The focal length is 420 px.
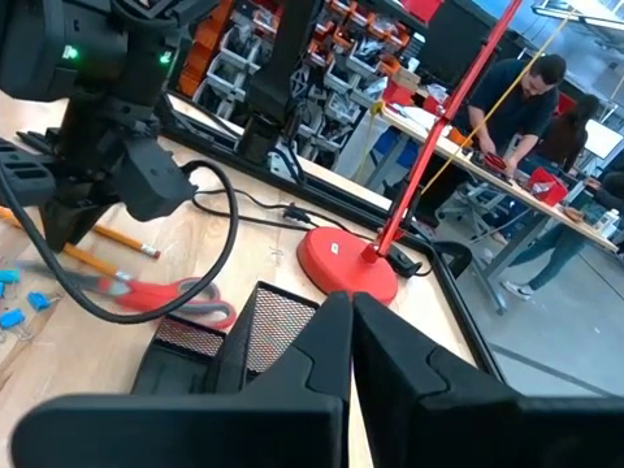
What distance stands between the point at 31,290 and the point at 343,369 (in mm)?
345

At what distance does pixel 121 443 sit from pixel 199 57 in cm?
242.0

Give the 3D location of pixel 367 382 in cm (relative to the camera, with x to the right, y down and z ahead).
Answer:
(1.1, 3.0, 8.5)

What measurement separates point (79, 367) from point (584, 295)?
4.768m

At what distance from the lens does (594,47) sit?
179.46 inches

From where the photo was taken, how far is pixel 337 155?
231.2 cm

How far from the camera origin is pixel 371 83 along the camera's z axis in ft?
6.888

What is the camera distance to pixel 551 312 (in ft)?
10.866

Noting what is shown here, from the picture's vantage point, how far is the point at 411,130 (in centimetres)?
223.1

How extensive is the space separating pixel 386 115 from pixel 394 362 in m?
2.281

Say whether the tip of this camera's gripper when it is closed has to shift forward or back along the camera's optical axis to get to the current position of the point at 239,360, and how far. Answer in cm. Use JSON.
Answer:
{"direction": "forward", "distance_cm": 16.4}

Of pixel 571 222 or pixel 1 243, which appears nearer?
pixel 1 243

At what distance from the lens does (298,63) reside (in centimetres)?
55.8

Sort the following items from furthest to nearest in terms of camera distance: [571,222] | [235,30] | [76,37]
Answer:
[571,222]
[235,30]
[76,37]

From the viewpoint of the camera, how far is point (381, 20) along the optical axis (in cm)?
196.8

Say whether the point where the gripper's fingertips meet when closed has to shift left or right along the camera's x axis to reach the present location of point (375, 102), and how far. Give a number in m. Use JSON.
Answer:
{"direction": "right", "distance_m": 0.309}

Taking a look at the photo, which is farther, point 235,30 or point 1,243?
point 235,30

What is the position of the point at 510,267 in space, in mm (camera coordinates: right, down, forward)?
(1645, 275, 3479)

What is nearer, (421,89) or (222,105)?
(222,105)

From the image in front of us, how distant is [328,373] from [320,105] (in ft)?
7.369

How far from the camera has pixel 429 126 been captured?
2.408m

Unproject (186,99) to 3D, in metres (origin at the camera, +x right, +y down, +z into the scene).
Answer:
(-0.228, -0.245, 0.758)

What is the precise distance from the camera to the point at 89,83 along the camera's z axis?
26.2 cm

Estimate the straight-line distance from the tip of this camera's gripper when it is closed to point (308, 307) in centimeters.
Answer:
21.3

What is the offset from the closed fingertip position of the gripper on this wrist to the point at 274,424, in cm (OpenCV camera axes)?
(-1.2, -0.3, -7.5)

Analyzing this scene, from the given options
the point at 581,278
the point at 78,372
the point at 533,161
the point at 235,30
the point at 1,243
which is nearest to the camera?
the point at 78,372

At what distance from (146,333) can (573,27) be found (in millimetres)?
5694
